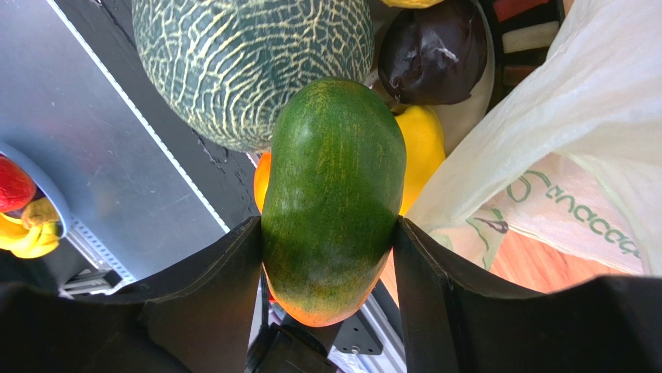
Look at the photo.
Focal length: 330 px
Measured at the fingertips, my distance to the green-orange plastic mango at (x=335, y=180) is 4.6 centimetres.
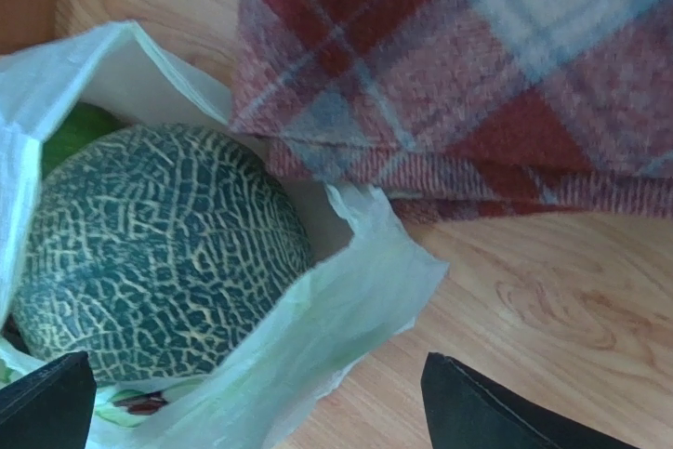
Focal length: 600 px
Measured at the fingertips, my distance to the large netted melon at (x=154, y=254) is 5.7 centimetres.
